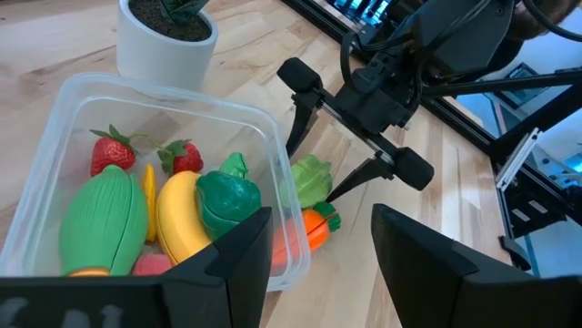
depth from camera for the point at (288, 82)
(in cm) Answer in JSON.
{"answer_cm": 29.5}

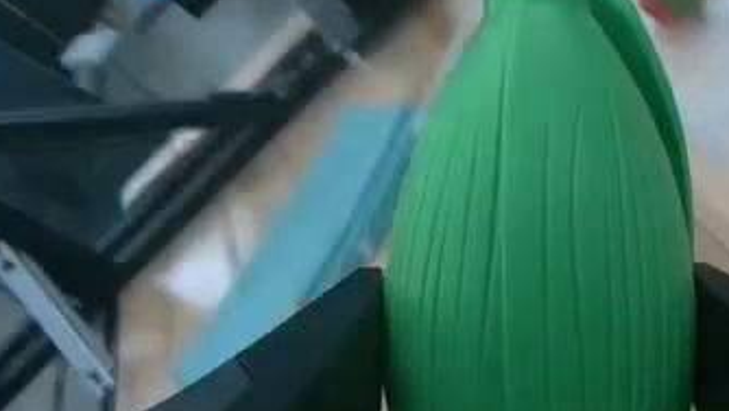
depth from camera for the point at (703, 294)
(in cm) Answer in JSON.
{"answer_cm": 9.0}

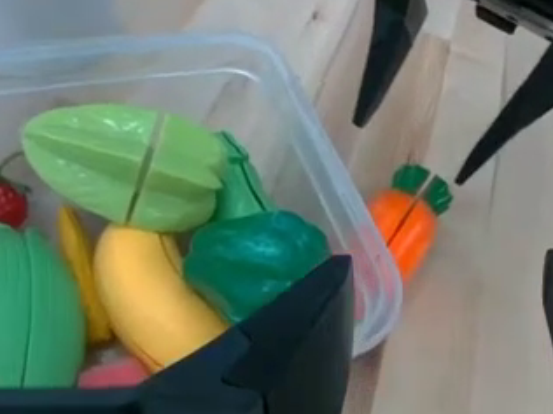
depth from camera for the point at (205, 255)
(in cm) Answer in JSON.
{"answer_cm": 22.1}

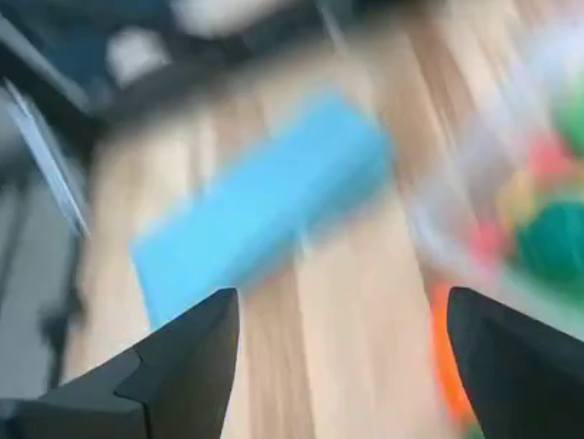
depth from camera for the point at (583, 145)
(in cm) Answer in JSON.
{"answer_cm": 26.4}

